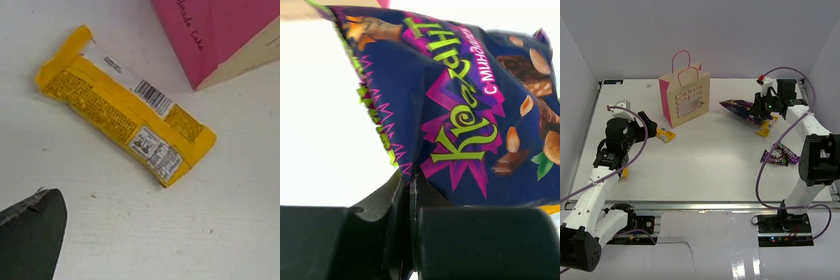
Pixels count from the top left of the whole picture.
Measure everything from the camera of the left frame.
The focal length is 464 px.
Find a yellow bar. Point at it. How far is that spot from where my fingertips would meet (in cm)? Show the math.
Where the fingertips would meet: at (188, 202), depth ≈ 14.9 cm
Yellow bar: at (126, 105), depth ≈ 33.9 cm
Forward = object depth − fingertip depth = 33.9 − 14.9 = 19.0 cm
Right of the fingertips ≈ -5.2 cm
Down from the fingertips ≈ -5.0 cm
Distance = √(forward² + right² + down²) = √(19.0² + (-5.2)² + (-5.0)²) = 20.3 cm
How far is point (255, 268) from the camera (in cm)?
37.0
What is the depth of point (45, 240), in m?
0.135
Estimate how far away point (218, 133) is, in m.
0.387
